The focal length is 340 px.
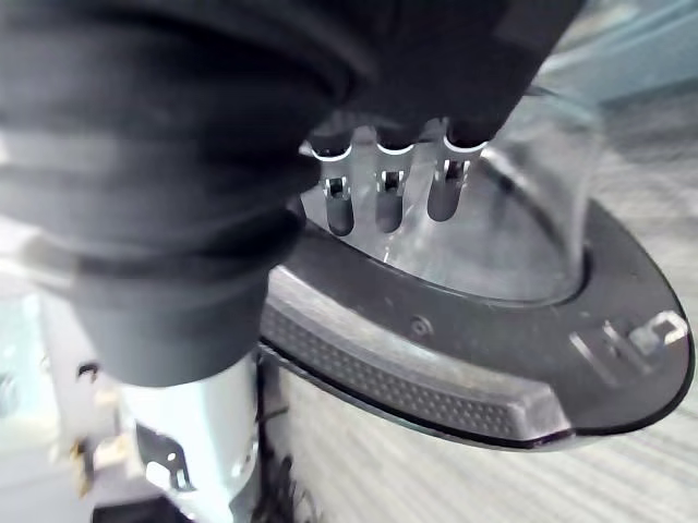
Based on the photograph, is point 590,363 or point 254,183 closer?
point 254,183

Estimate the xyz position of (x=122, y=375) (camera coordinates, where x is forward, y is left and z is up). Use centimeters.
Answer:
(7.5, 4.5, -2.1)

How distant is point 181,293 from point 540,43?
87 mm

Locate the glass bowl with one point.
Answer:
[513, 218]

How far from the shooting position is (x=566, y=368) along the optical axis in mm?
162

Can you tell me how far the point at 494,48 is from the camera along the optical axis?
71mm

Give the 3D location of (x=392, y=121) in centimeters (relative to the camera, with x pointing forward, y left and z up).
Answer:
(8.1, -1.4, 3.7)

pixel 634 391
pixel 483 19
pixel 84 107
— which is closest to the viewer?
pixel 84 107

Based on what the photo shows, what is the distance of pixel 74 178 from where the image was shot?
0.05 m

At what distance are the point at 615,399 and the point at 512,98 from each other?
0.14 metres

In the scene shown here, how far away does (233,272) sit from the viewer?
6.6 centimetres

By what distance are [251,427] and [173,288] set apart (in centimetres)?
6.1

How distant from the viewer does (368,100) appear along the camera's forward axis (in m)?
0.07

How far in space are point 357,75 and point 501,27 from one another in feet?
0.10

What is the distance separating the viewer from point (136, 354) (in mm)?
70

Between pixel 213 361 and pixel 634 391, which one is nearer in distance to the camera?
pixel 213 361

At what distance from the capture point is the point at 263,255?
70 millimetres

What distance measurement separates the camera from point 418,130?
10.1cm
